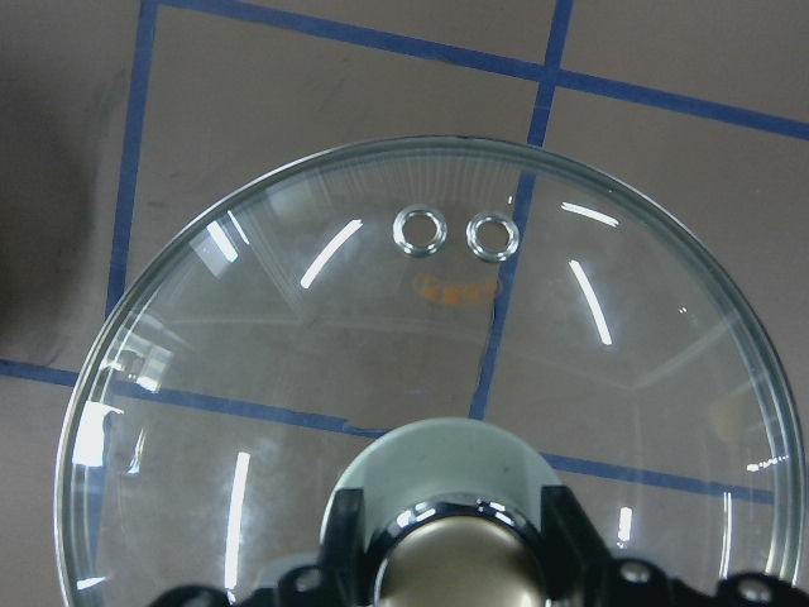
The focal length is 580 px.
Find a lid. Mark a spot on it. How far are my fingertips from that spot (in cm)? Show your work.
Where the fingertips would meet: pixel (451, 519), depth: about 16.0 cm
Lid: pixel (349, 239), depth: about 22.9 cm
Ahead = object depth - fingertip depth = 22.9 - 16.0 = 6.9 cm
Right of the fingertips: about -3.5 cm
Down from the fingertips: about -8.4 cm
Distance = sqrt(ahead^2 + right^2 + down^2) = sqrt(6.9^2 + (-3.5)^2 + (-8.4)^2) = 11.4 cm
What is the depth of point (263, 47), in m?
0.336
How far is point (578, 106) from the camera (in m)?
0.347
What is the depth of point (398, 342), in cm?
33.4
